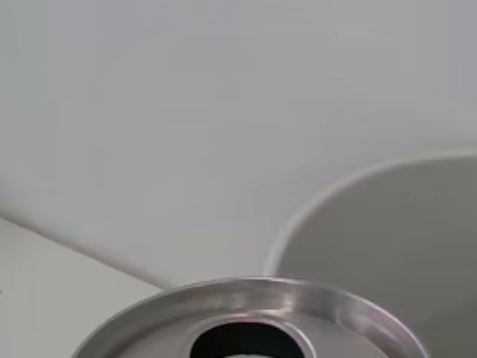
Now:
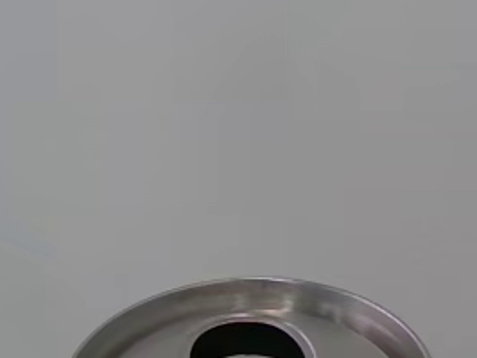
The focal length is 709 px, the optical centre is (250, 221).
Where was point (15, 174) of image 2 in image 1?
out of view
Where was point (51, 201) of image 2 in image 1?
out of view
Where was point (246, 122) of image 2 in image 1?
out of view
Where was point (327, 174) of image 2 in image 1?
out of view
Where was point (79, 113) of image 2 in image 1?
out of view
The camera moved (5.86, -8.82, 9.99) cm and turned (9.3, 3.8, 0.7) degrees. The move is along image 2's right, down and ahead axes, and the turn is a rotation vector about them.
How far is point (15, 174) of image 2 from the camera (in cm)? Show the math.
Match in image 1: out of view, so can't triangulate
Depth by eye ≈ 33.0 cm
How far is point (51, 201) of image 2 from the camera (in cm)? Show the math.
Match in image 1: out of view, so can't triangulate
Depth by eye ≈ 32.5 cm
